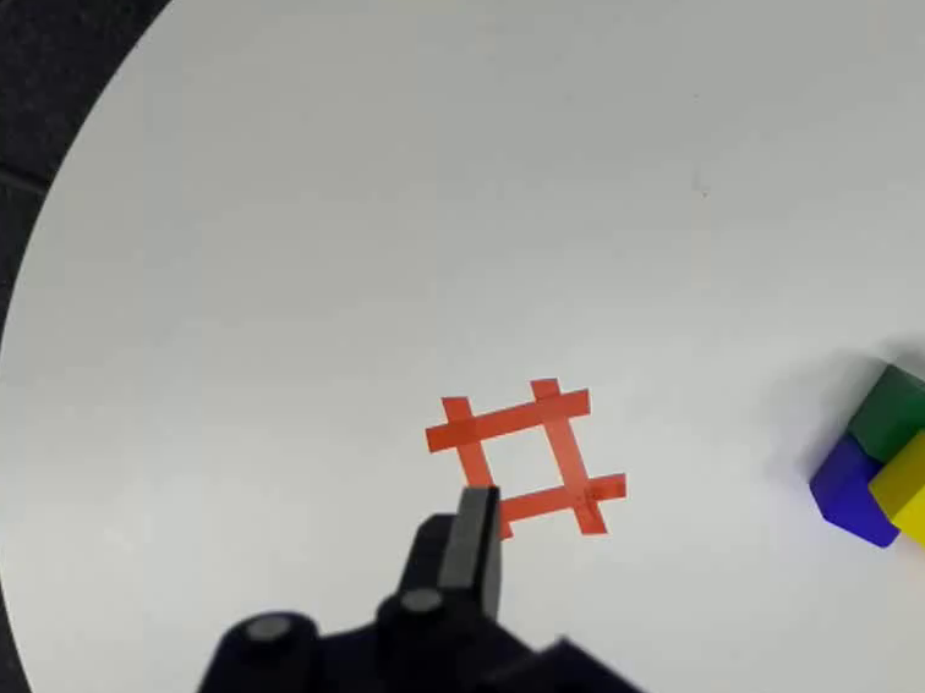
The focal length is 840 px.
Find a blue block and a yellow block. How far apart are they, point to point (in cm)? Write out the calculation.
Blue block: pixel (843, 496), depth ~ 52.7 cm
Yellow block: pixel (924, 484), depth ~ 46.7 cm
Difference in the image plane ~ 2.8 cm
Depth difference = 52.7 - 46.7 = 6.0 cm
Total distance = sqrt(difference in the image plane**2 + depth difference**2) = sqrt(2.8**2 + 6.0**2) = 6.6 cm
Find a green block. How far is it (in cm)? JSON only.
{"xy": [908, 407], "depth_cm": 50.4}
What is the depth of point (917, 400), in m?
0.502
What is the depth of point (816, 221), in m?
0.520
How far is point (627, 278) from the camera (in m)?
0.541
